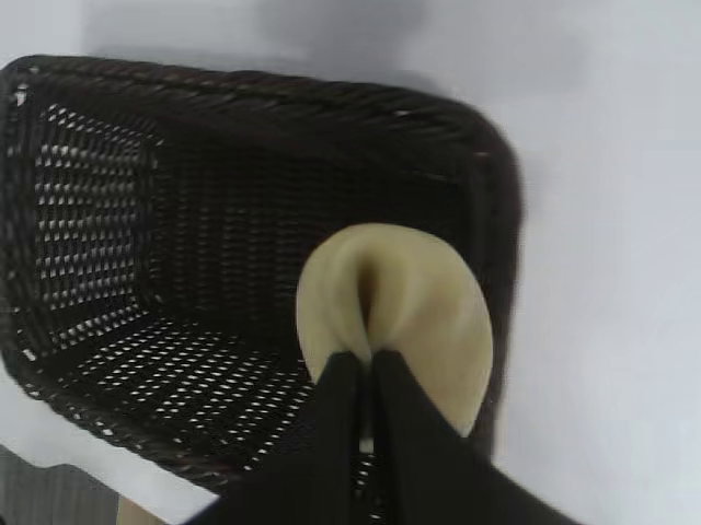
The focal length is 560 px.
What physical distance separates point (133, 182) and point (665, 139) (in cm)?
31.3

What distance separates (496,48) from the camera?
294mm

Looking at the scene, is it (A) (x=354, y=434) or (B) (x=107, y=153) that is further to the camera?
(B) (x=107, y=153)

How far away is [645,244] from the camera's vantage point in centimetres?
26.8

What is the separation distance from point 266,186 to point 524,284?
0.540 ft

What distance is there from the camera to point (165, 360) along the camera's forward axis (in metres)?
0.342

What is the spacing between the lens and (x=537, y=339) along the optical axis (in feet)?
0.952

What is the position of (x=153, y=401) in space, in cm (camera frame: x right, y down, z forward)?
(-10.9, 8.3, 30.9)

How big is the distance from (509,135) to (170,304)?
24.7 cm

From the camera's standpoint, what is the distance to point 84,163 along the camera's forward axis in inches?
13.73

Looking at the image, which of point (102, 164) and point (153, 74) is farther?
point (102, 164)

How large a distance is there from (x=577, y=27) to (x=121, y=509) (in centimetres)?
45.3

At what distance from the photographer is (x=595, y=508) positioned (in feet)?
0.921

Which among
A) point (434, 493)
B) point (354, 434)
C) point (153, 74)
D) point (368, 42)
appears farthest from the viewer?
point (368, 42)

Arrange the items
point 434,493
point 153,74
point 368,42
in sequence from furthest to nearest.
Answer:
point 368,42 → point 153,74 → point 434,493

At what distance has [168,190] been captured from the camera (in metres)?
0.380

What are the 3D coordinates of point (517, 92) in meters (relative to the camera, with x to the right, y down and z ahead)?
(0.084, -0.082, 0.291)

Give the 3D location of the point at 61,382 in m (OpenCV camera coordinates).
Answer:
(-0.166, 0.075, 0.322)

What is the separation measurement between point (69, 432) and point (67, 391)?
16.4cm

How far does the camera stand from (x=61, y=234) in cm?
34.7

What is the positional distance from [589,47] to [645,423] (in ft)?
0.603

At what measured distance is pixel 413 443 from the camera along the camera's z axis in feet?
0.270

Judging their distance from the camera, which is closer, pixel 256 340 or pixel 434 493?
pixel 434 493
